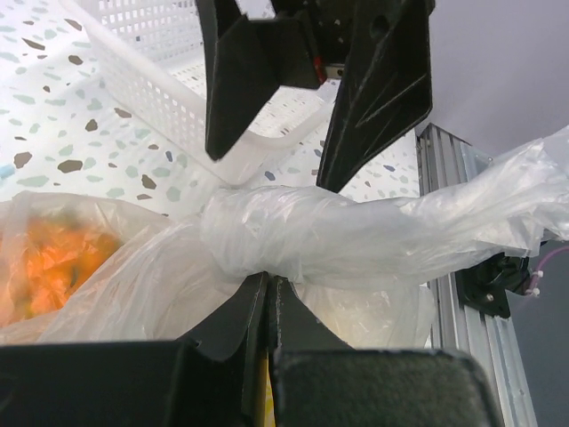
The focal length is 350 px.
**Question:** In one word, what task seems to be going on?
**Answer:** Bagging

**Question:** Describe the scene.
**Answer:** Black gripper fingers at the bottom and another black gripper at the top are close to a translucent plastic bag with something orange inside. A white perforated basket sits behind it on a white surface with a speckled, terrazzo-like pattern. A metal rail runs along the right side, next to a plain grey area.

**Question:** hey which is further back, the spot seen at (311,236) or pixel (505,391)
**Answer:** pixel (505,391)

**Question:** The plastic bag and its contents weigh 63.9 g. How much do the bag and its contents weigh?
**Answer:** The bag and its contents weigh 63.9 g.

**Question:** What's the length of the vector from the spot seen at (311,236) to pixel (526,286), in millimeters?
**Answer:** about 493 mm

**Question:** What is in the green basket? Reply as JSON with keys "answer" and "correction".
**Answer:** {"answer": "nothing visible", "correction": "the basket is white, not green"}

